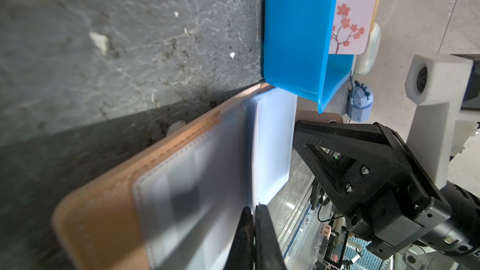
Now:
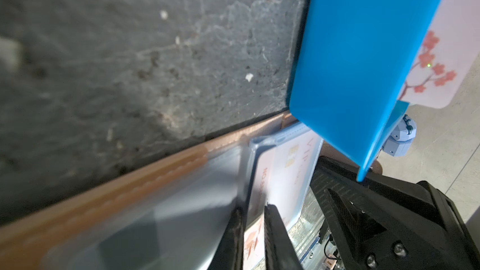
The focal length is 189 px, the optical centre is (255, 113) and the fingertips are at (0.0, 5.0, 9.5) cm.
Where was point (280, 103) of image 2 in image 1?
[257, 75]
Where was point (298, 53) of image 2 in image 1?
[263, 34]
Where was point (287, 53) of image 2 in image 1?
[255, 35]
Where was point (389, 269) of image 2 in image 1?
[361, 187]
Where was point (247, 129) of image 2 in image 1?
[236, 95]
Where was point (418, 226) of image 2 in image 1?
[372, 148]
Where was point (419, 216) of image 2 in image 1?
[373, 142]
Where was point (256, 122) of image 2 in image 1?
[242, 90]
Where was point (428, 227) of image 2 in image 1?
[379, 147]
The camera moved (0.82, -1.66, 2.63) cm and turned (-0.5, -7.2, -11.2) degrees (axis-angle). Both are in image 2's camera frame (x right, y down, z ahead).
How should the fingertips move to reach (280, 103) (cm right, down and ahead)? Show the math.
Same point in image 1: (257, 75)
Lens distortion: small, but non-square pixels can throw off triangulation
Depth ≈ 8.9 cm
Right of the camera = (x - centre x) * depth / focal length = (280 - 255) * 8.9 / 189 = 1.2 cm
Down from the camera = (y - centre y) * depth / focal length = (103 - 113) * 8.9 / 189 = -0.5 cm
Offset = (right, down, depth) - fingertips = (1.2, -0.5, 8.9) - (0.0, 5.0, 9.5) = (1.2, -5.5, -0.6) cm
Between the fingers? no
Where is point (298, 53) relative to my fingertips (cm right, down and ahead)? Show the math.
Same point in image 1: (263, 34)
Lens distortion: small, but non-square pixels can throw off triangulation
Depth ≈ 8.5 cm
Right of the camera ≈ 2.0 cm
Down from the camera ≈ -2.5 cm
Offset = (right, down, depth) - fingertips = (2.0, -2.5, 8.5) - (0.0, 5.0, 9.5) = (2.0, -7.5, -1.0) cm
Between the fingers? no
